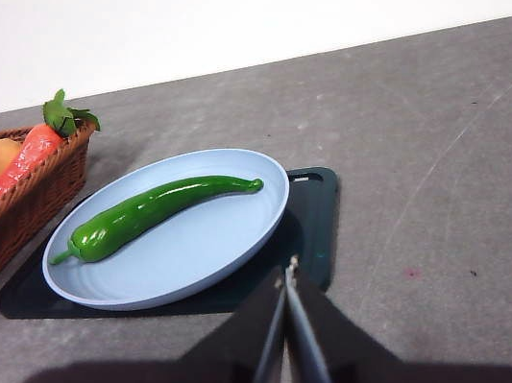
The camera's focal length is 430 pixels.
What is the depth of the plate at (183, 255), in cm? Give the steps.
True span ~ 19.1 cm
Edges: (47, 282), (287, 179)
Span in the image = sqrt((287 - 47)**2 + (282 - 179)**2) = 261 px
Distance = focal length * true span / span in the image = 430 * 19.1 / 261 = 31.5 cm
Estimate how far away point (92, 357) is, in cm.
28.2
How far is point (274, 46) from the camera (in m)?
0.738
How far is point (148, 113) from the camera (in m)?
0.664
